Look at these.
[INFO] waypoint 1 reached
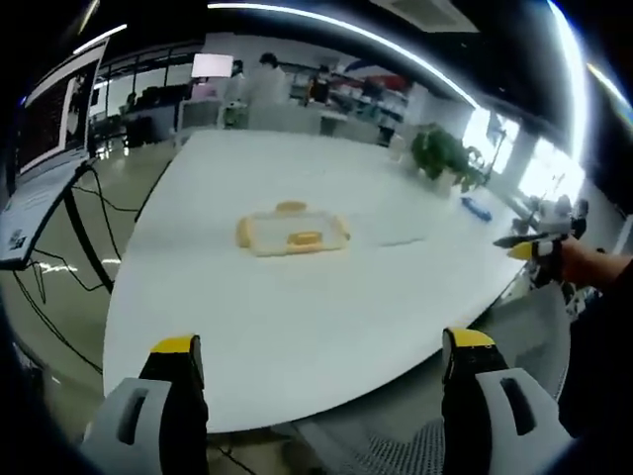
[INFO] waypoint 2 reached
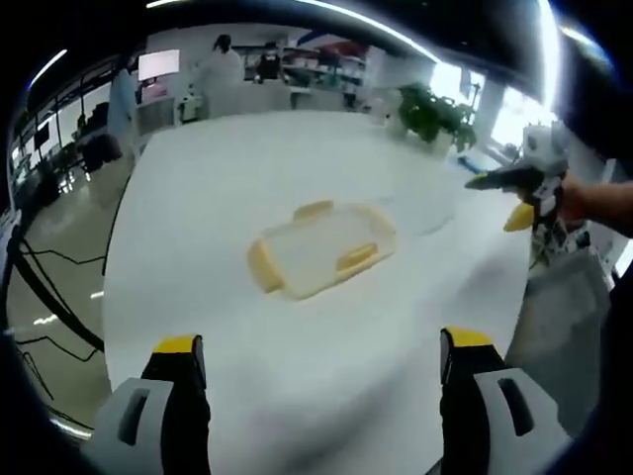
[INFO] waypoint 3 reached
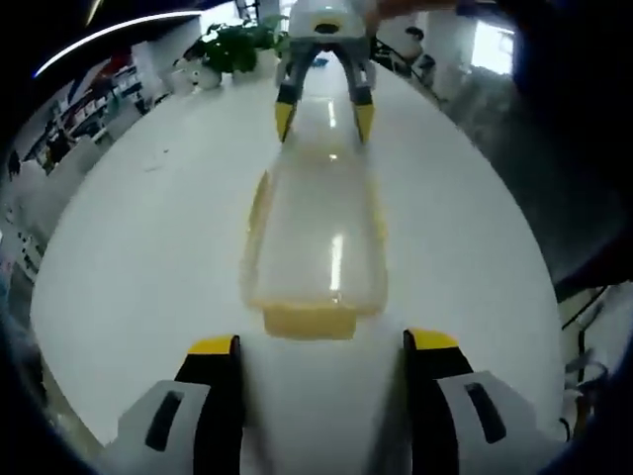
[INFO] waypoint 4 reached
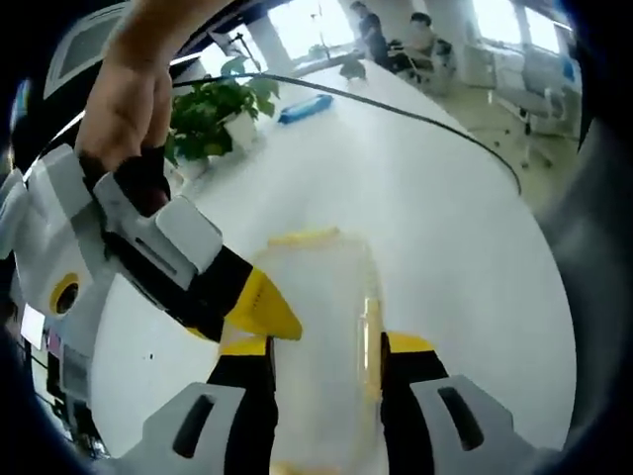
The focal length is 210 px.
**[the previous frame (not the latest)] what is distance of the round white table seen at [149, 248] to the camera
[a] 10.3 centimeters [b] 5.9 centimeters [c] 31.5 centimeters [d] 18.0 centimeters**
d

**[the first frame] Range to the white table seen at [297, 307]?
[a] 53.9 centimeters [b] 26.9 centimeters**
b

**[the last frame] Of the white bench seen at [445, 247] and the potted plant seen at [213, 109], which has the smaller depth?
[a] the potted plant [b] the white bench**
b

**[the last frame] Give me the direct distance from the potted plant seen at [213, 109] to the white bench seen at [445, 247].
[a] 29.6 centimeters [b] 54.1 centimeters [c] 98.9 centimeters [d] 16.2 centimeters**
b

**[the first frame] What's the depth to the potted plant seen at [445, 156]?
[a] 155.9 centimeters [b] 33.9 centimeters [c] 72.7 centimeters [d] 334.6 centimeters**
c

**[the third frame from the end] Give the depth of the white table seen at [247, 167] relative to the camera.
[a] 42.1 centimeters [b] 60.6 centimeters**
a

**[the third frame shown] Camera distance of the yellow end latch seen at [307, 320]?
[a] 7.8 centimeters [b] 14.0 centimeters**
b

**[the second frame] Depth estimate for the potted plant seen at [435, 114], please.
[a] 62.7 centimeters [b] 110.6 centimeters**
a

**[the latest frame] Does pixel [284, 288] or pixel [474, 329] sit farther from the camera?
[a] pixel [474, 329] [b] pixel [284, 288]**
b

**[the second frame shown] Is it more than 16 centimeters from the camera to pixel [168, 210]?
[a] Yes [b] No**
a

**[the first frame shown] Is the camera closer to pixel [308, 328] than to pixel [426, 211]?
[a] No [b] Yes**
b

